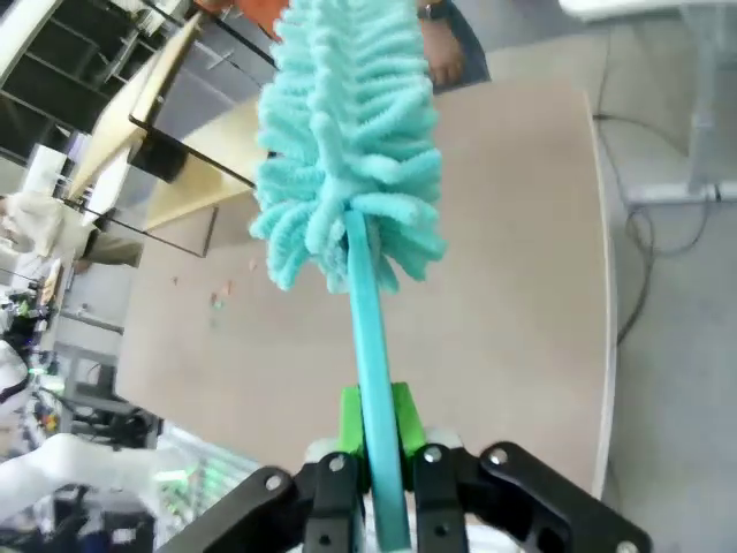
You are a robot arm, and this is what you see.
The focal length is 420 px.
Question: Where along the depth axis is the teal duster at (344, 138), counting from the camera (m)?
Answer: Approximately 0.152 metres.

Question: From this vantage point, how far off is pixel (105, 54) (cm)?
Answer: Approximately 461.0 centimetres.

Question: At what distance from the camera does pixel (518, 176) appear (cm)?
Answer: Approximately 48.2 centimetres.

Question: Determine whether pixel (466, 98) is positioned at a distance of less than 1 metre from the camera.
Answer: Yes.

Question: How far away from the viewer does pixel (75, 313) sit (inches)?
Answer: Approximately 82.5 inches.

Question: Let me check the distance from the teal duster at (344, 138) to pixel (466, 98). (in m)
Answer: Approximately 0.497 metres.

